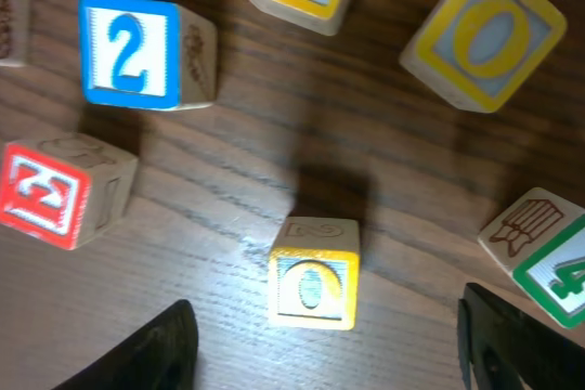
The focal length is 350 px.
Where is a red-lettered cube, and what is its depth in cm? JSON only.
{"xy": [44, 194], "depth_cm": 11.6}
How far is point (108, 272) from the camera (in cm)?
15.7
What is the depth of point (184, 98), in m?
0.108
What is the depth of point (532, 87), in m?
0.123
